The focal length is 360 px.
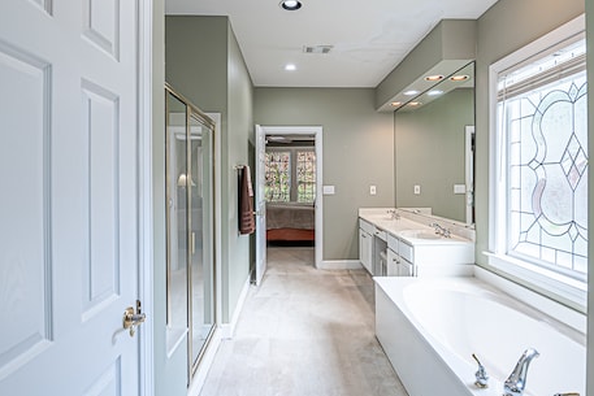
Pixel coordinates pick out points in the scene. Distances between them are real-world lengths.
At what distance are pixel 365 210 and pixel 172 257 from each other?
152 inches

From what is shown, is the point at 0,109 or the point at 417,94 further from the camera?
the point at 417,94

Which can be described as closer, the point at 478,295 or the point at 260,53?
the point at 478,295

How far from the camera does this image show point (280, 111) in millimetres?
5222

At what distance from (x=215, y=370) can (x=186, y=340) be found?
67 cm

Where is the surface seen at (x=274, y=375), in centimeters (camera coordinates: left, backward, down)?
(15, -250, 120)

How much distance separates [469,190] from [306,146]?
5934 mm

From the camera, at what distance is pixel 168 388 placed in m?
1.54

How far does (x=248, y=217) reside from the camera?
363cm

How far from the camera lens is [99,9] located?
37.0 inches

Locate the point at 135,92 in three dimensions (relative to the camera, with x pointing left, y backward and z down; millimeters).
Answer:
(536, -1170, -351)

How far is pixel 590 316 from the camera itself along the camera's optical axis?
4.05 feet

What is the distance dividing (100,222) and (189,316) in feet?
4.98

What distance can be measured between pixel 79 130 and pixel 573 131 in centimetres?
249

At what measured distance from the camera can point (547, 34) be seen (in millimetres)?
2151

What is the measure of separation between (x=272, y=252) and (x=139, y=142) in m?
5.53

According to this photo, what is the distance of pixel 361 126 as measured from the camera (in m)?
5.35

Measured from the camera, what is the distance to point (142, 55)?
1199mm

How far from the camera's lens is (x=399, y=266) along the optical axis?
3.57 meters

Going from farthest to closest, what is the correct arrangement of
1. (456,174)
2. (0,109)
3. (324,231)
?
(324,231), (456,174), (0,109)

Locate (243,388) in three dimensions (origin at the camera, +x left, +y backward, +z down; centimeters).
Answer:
(34, -234, 121)

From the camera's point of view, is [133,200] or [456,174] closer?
[133,200]

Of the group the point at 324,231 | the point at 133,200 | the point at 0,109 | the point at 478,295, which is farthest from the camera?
the point at 324,231
